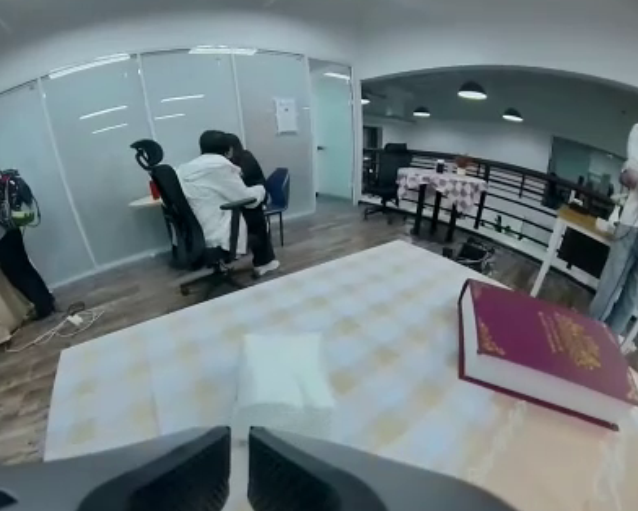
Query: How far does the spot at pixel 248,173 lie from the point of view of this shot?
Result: 228.8 centimeters
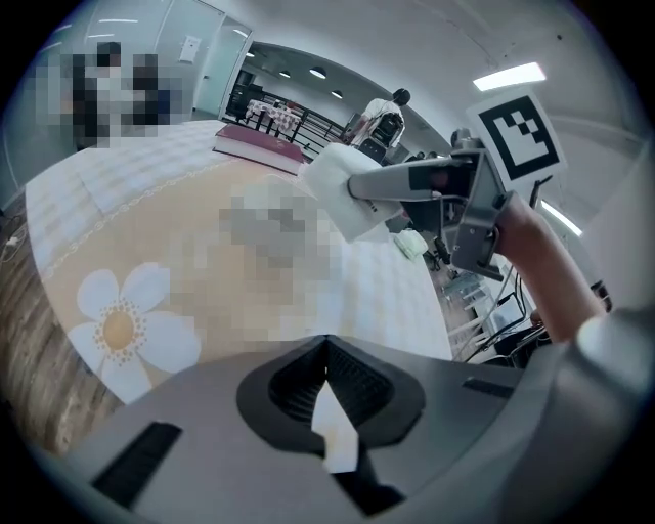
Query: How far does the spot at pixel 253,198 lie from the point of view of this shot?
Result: 29.1 centimeters
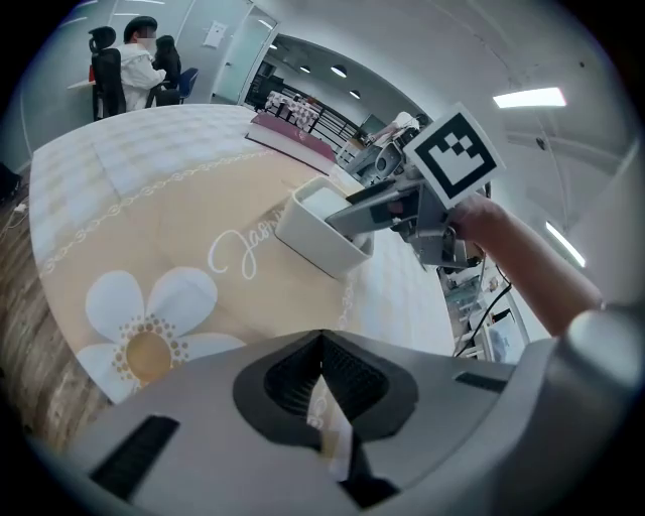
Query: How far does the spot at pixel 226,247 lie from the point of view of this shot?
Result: 15.6 centimeters
